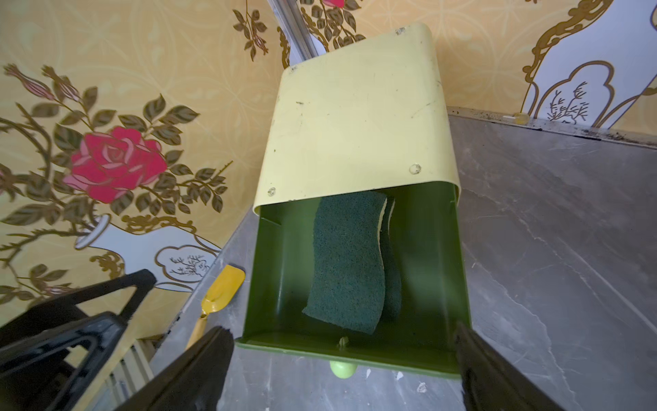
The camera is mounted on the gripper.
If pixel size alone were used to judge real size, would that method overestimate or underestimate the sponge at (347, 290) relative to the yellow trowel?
overestimate

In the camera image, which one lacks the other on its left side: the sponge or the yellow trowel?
the yellow trowel

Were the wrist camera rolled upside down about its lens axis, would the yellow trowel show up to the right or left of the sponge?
right

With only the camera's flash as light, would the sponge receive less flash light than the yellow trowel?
no

